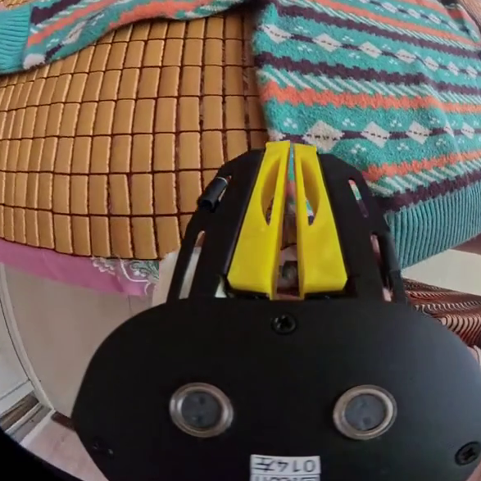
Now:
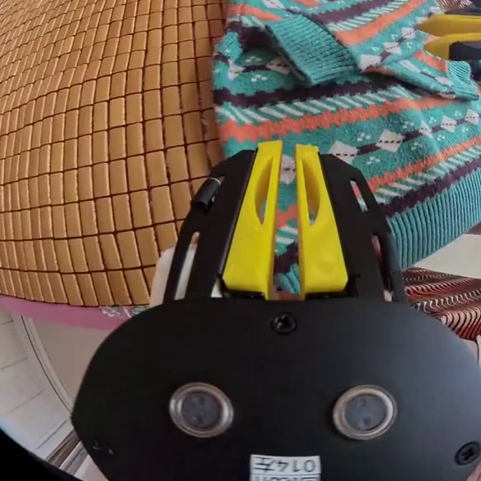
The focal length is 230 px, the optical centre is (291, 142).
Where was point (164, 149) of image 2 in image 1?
[200, 96]
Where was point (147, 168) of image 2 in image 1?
[178, 111]
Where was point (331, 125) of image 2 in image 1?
[368, 107]
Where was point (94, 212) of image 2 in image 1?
[109, 149]
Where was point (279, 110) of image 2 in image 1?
[321, 81]
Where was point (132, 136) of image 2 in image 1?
[167, 78]
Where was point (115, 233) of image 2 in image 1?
[130, 174]
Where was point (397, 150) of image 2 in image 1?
[424, 142]
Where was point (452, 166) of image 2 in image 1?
[469, 169]
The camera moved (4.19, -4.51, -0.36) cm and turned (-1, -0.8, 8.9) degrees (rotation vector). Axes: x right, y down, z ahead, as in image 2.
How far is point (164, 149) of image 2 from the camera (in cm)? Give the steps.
In image 1: (200, 96)
Lens distortion: too large to triangulate
Depth ≈ 23.5 cm
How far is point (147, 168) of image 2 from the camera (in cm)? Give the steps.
In image 1: (178, 111)
Lens distortion: too large to triangulate
Depth ≈ 22.4 cm
